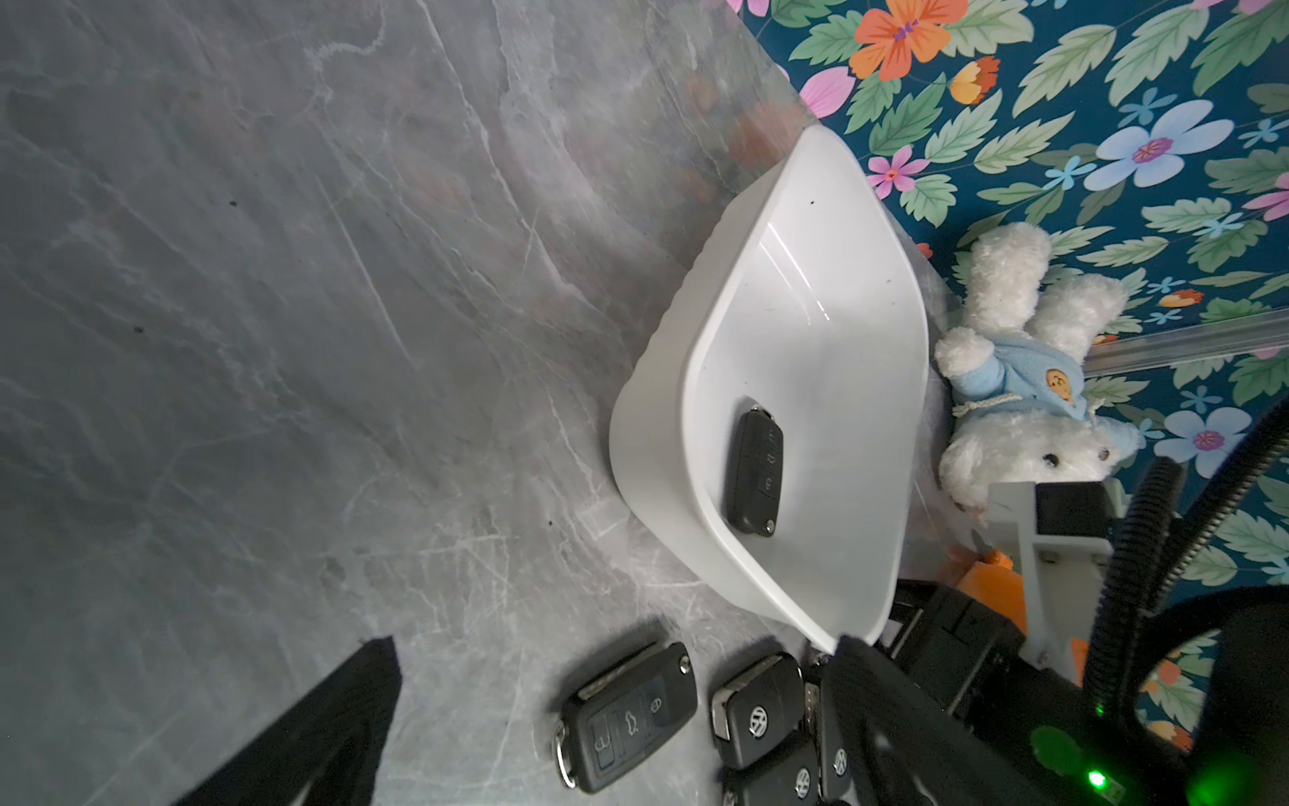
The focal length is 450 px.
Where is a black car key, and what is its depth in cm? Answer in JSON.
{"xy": [633, 706], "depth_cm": 18.2}
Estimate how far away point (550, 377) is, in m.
0.199
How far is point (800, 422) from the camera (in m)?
0.304
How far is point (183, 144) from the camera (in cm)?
13.6
